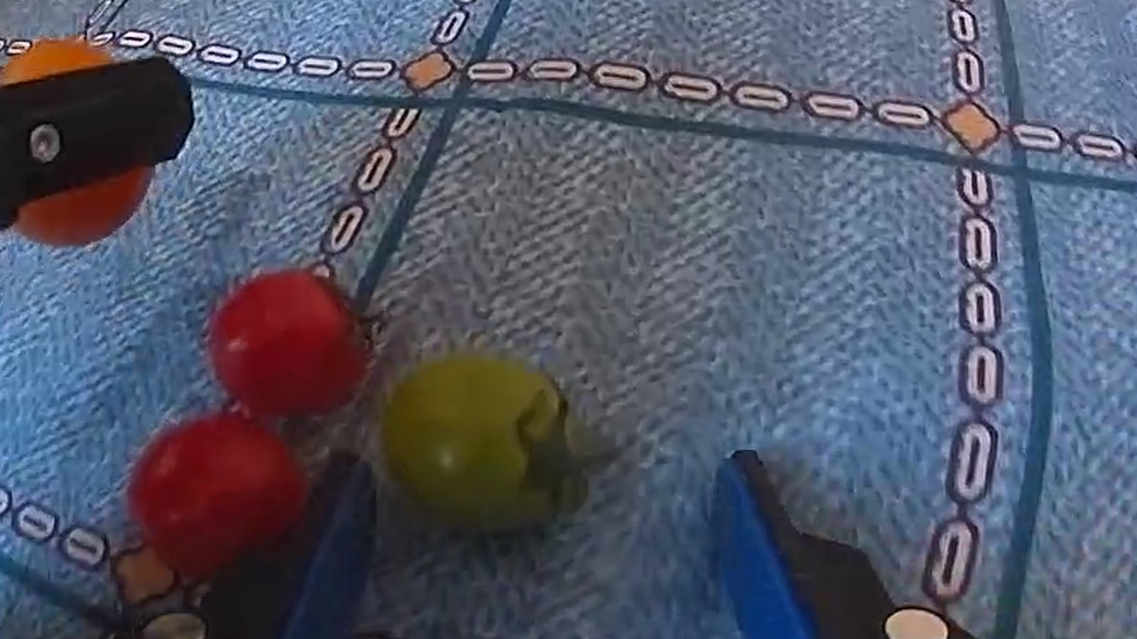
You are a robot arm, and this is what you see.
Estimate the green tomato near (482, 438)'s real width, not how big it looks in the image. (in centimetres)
3.0 cm
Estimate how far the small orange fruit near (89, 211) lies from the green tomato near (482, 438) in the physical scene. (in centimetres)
7.8 cm
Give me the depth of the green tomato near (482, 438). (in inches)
4.5 in
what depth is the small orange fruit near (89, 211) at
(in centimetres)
12.8 cm
